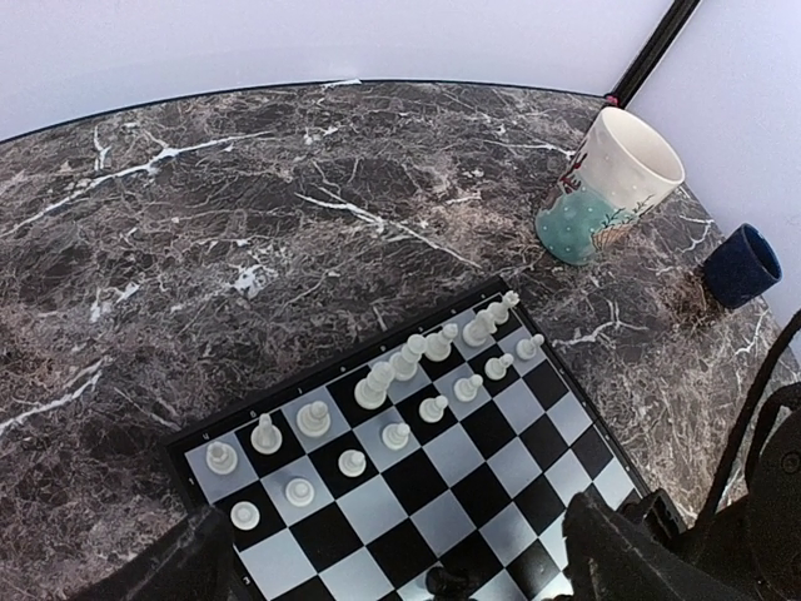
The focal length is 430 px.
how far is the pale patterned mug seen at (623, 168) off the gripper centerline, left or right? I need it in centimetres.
It's 17.9 cm to the right.
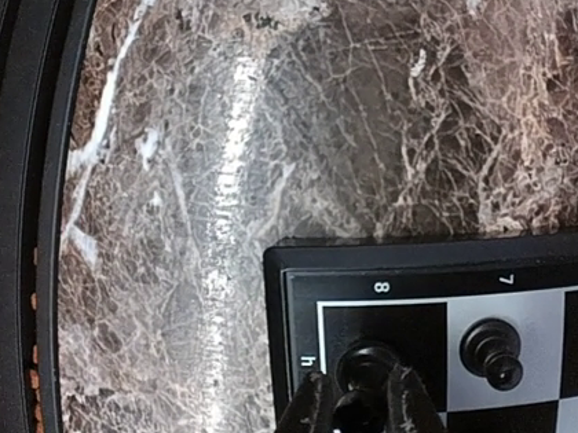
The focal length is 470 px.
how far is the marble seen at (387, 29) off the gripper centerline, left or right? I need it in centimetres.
It's 0.8 cm to the right.
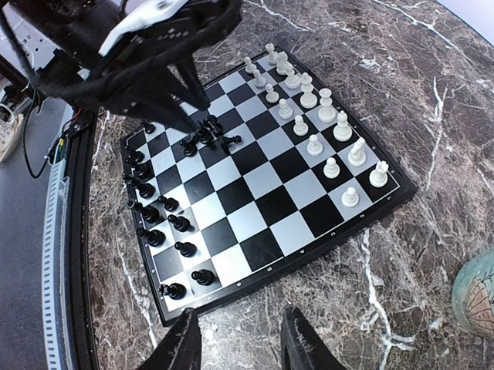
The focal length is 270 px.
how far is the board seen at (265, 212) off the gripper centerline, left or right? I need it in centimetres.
It's 2.3 cm to the right.
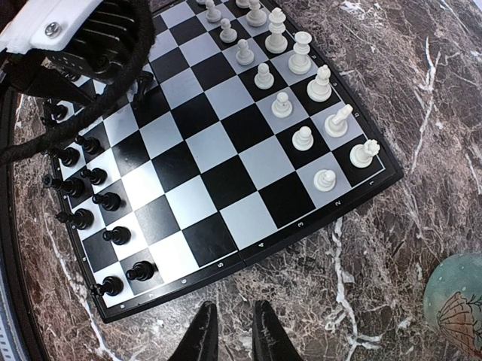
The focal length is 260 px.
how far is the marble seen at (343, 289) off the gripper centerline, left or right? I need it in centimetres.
It's 8.7 cm to the right.
